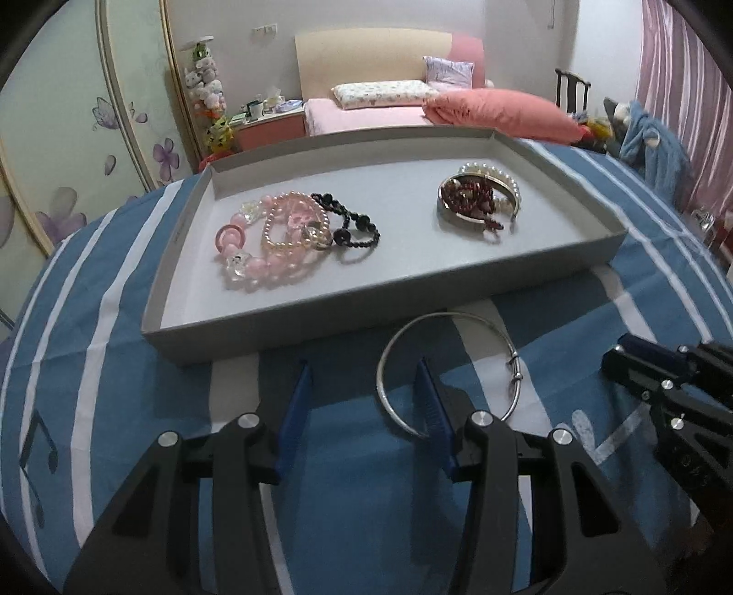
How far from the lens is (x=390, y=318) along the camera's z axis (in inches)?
5.42

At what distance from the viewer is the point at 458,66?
1.513 metres

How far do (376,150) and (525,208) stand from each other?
0.513ft

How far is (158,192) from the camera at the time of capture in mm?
283

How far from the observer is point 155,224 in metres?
0.229

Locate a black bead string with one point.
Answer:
(353, 229)

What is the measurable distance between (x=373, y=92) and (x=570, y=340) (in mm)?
1808

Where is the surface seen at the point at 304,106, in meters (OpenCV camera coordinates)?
(-0.418, -1.315, 1.573)

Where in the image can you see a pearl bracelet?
(504, 176)

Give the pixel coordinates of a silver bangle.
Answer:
(458, 314)

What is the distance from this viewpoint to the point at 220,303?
0.155 m

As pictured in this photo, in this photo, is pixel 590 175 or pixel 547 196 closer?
pixel 547 196

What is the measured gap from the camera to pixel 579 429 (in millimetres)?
99

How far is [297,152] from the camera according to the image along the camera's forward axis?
24.7cm

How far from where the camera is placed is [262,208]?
0.205m

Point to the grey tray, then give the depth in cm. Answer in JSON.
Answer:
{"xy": [320, 316], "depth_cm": 12.2}

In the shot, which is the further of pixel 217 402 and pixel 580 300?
pixel 580 300

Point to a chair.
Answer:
(571, 86)

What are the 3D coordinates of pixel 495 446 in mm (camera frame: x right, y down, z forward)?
(35, 41, 64)

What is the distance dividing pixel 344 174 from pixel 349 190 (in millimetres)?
34

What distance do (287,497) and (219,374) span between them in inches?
2.77

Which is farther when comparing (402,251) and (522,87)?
(522,87)
